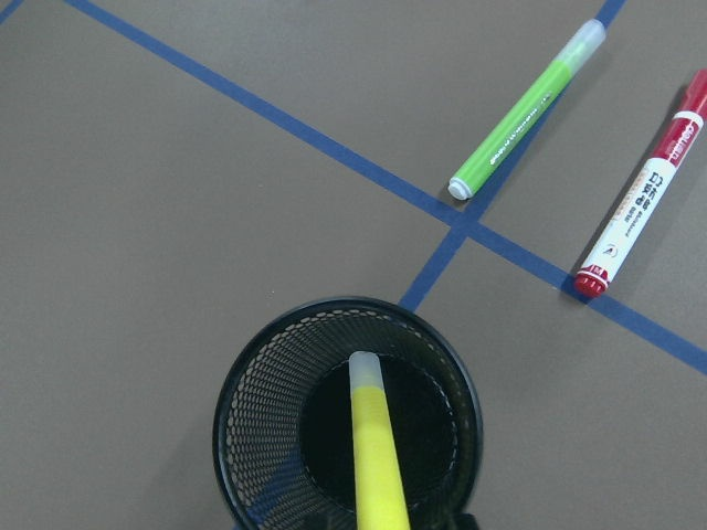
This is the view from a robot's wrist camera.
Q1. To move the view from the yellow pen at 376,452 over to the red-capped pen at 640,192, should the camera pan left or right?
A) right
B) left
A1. A)

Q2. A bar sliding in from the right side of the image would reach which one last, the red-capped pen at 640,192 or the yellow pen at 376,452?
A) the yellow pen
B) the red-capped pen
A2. A)

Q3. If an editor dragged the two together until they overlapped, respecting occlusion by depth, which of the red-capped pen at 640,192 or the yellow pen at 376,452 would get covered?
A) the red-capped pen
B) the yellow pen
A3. A)

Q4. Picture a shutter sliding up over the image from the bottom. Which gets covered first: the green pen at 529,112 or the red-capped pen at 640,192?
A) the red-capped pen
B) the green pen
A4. A)

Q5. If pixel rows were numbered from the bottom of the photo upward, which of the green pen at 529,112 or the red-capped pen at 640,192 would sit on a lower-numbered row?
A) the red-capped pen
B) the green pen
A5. A)

